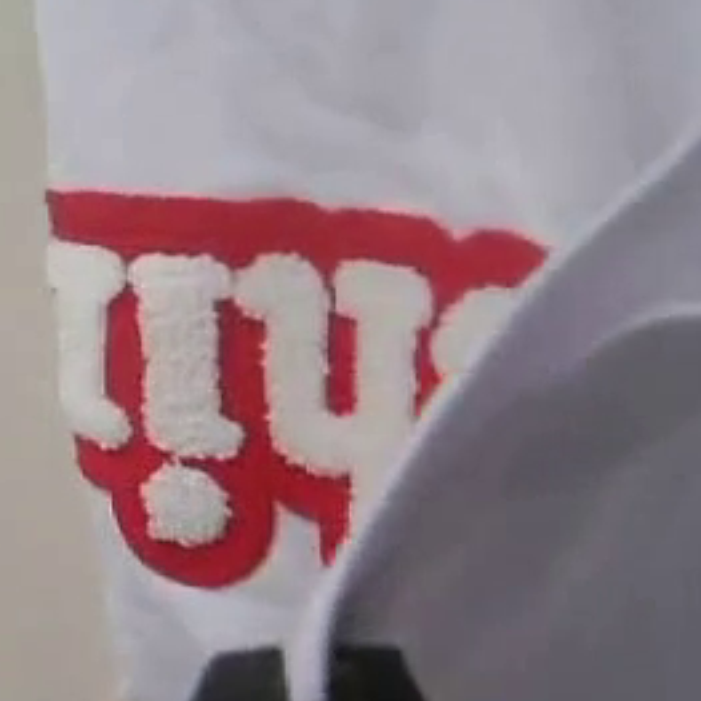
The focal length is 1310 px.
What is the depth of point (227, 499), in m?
0.278
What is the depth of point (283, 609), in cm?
28.3
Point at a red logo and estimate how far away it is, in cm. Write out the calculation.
Pixel: (254, 350)
Endpoints: (284, 510), (296, 201)
Size in pixels = sqrt((296 - 284)^2 + (510 - 201)^2) = 309 px
True size ≈ 6.4 cm
Distance = focal length * true size / size in pixels = 1310 * 6.4 / 309 = 27.1 cm
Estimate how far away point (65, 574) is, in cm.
38.6
